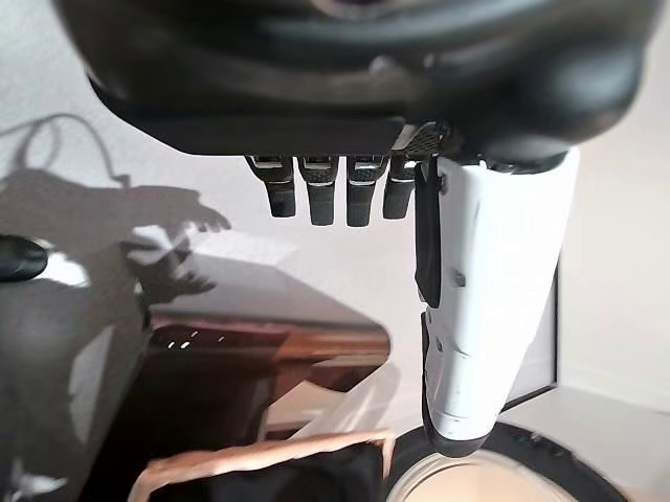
Roughly how far is pixel (x=352, y=452) from pixel (x=93, y=337) in the actual scene? Round it. 46 cm
What's the distance from my viewpoint to pixel (x=352, y=452)? Round it. 34 cm
What's the spatial distance between pixel (x=94, y=355) and pixel (x=271, y=380)? Round it. 38 cm
Report the depth value at pixel (x=247, y=269). Round it. 61 cm
Check whether the distance from the camera to pixel (x=94, y=355) exceeds 100 cm. nope
Along the viewing direction, how far away is pixel (x=16, y=361)? Round it. 49 cm
What's the camera depth reading for pixel (x=93, y=337)? Round it. 54 cm
Tell me how far it is between pixel (x=16, y=361) and pixel (x=264, y=381). Round it. 43 cm
